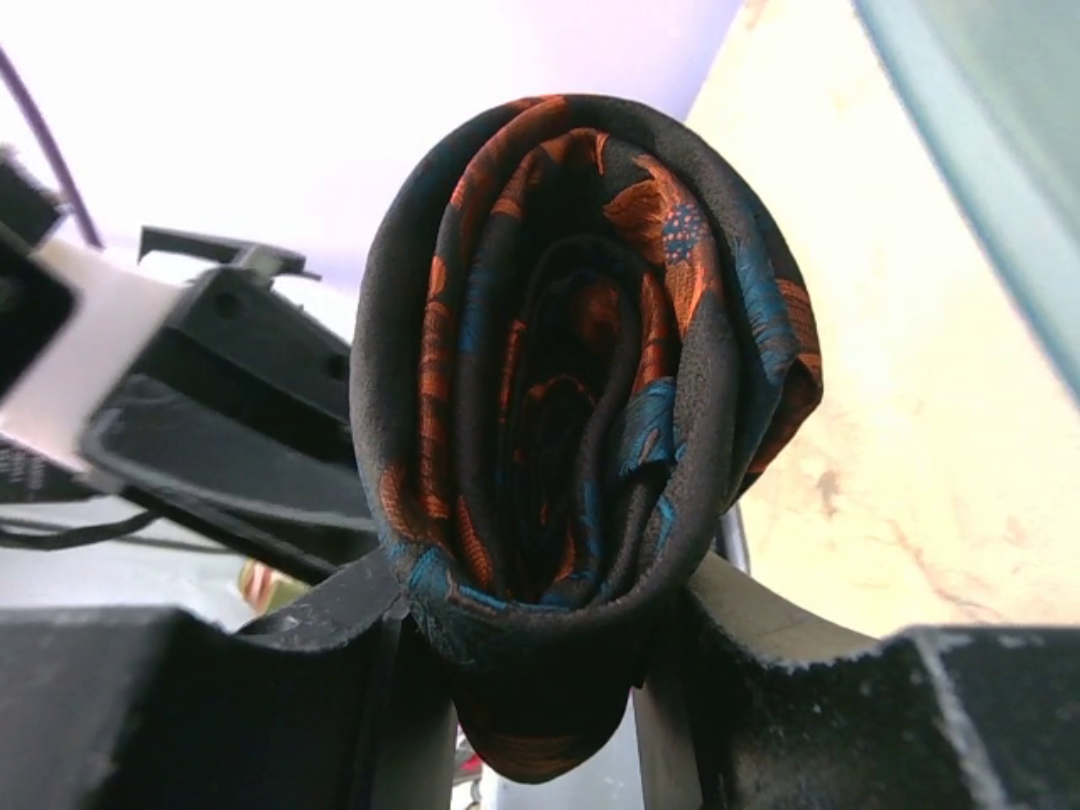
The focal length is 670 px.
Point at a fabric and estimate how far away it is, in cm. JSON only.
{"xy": [586, 358], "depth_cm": 10.3}
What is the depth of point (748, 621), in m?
0.072
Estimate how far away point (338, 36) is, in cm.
55.6
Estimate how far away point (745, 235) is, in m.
0.084
